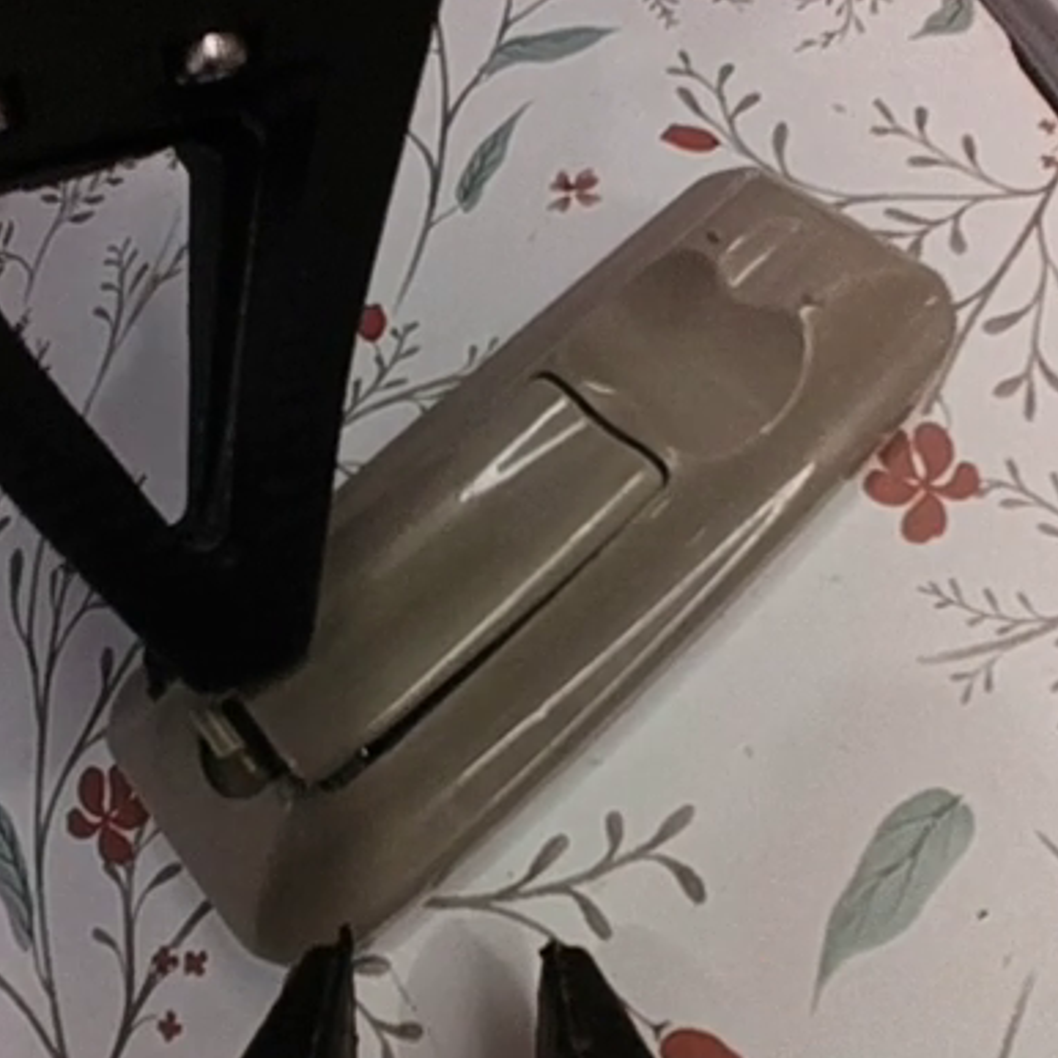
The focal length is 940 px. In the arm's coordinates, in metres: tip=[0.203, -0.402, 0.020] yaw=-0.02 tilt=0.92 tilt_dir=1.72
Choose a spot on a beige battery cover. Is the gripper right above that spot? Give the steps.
Beige battery cover: pixel (552, 530)
Spot straight below the gripper: (479, 977)
Gap right in the image ≈ 0.014 m
Gap up in the image ≈ 0.051 m
Image right, in the arm's axes = (cos(yaw), sin(yaw)) = (cos(-0.02), sin(-0.02)) = (1.000, -0.020)
Image up, in the arm's axes = (-sin(yaw), cos(yaw)) = (0.020, 1.000)
Move = gap right * image right + gap up * image up = 0.014 * (1.000, -0.020) + 0.051 * (0.020, 1.000) = (0.015, 0.051) m
Goal = tip + move = (0.203, -0.402) + (0.015, 0.051) = (0.218, -0.351) m
Distance to move = sqrt(0.015^2 + 0.051^2) = 0.053 m
Lined up (within 0.02 m)? 0.053 >= 0.02, so no
